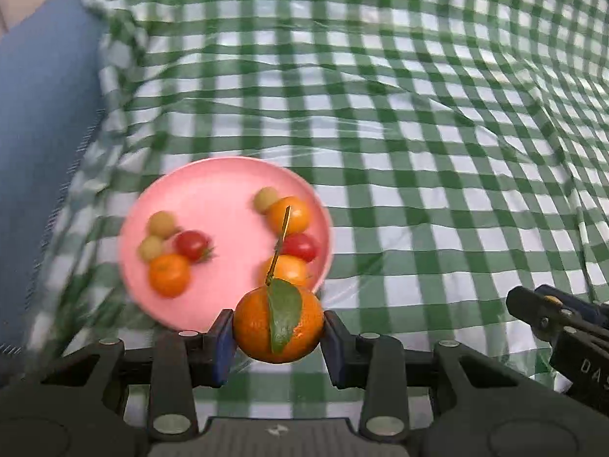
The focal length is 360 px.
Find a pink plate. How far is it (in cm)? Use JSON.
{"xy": [210, 194], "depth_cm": 37.3}
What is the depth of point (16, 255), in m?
0.254
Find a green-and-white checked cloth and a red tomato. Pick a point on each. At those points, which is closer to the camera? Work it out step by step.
Green-and-white checked cloth: pixel (467, 77), depth ≈ 53.0 cm
Red tomato: pixel (299, 245), depth ≈ 31.6 cm
Comparison: 31.6 < 53.0
Closer: red tomato
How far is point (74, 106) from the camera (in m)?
0.348
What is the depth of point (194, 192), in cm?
37.4
